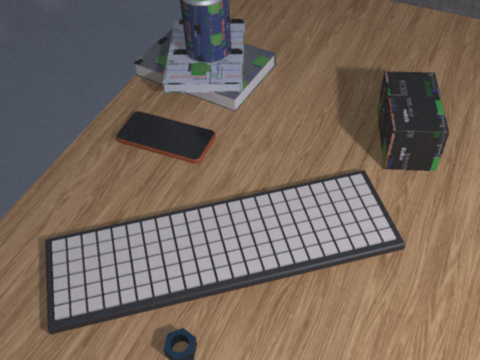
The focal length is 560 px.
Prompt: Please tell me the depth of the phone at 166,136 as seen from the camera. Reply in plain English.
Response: I'd estimate 83.5 centimetres.

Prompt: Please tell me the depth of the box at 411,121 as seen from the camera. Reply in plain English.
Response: I'd estimate 74.2 centimetres.

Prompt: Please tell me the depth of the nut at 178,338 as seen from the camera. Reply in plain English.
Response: I'd estimate 62.1 centimetres.

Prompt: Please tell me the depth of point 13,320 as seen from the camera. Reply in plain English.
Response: I'd estimate 65.2 centimetres.

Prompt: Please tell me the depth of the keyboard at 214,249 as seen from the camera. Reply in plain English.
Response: I'd estimate 68.8 centimetres.

